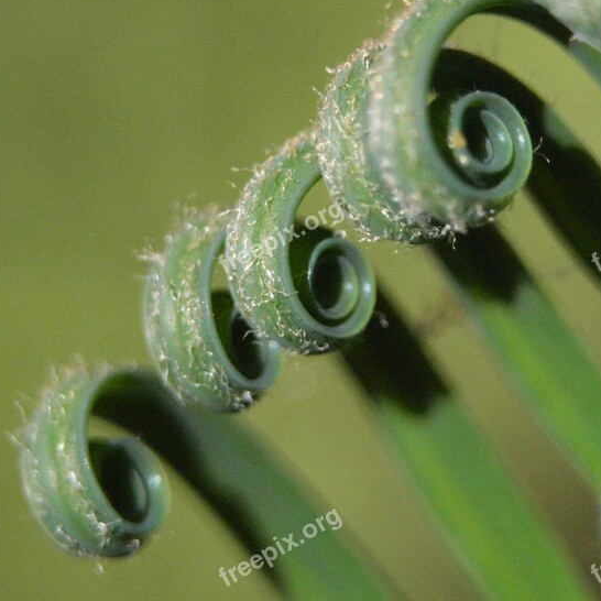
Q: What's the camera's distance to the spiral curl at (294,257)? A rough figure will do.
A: 0.11 m
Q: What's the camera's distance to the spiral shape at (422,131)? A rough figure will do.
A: 0.09 m
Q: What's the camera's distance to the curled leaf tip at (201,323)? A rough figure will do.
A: 0.11 m
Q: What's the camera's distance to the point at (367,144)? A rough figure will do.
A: 0.09 m
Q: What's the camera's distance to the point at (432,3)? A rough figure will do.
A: 0.09 m
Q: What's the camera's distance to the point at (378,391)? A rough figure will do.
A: 0.12 m
